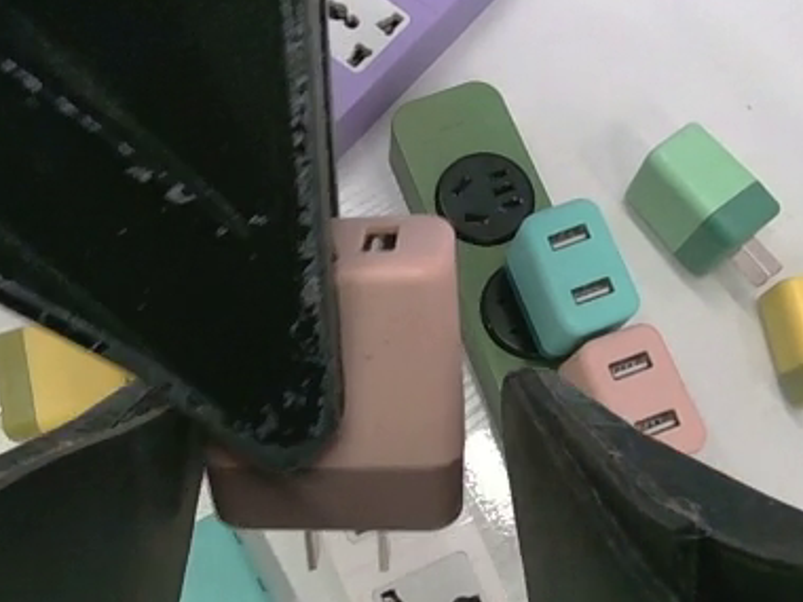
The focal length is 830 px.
**For the teal plug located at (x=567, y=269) to be kept by the crop, which half of the frame should be trimmed off, left or right?**
left

**To centre the teal plug in the photo, should the camera be panned left or right?**
right

